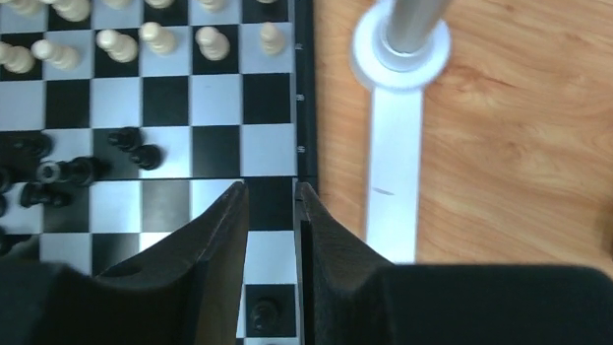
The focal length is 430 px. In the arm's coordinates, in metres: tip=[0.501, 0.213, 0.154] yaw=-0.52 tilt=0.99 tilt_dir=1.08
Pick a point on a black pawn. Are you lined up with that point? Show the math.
Black pawn: at (148, 156)
Spot straight below the gripper: (285, 191)
Error right in the picture ≈ -0.082 m
Error up in the picture ≈ 0.020 m
Picture right, in the arm's axes = (cos(yaw), sin(yaw)) = (cos(-0.52), sin(-0.52)) = (0.868, -0.497)
Picture up, in the arm's axes = (-sin(yaw), cos(yaw)) = (0.497, 0.868)
Move = error right · picture right + error up · picture up = -0.082 · (0.868, -0.497) + 0.020 · (0.497, 0.868) = (-0.061, 0.058) m
Target = tip + move = (0.501, 0.213) + (-0.061, 0.058) = (0.440, 0.271) m
Length of the move = √((-0.061)² + 0.058²) = 0.084 m
Lined up (within 0.02 m)? 0.084 ≥ 0.02, so no
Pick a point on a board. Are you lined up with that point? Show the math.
Board: at (222, 111)
Spot straight below the gripper: (285, 191)
Error right in the picture ≈ -0.039 m
Error up in the picture ≈ 0.048 m
Picture right, in the arm's axes = (cos(yaw), sin(yaw)) = (cos(-0.52), sin(-0.52)) = (0.868, -0.497)
Picture up, in the arm's axes = (-sin(yaw), cos(yaw)) = (0.497, 0.868)
Move = error right · picture right + error up · picture up = -0.039 · (0.868, -0.497) + 0.048 · (0.497, 0.868) = (-0.010, 0.061) m
Target = tip + move = (0.501, 0.213) + (-0.010, 0.061) = (0.491, 0.274) m
Length of the move = √((-0.010)² + 0.061²) = 0.062 m
Lined up (within 0.02 m)? 0.062 ≥ 0.02, so no
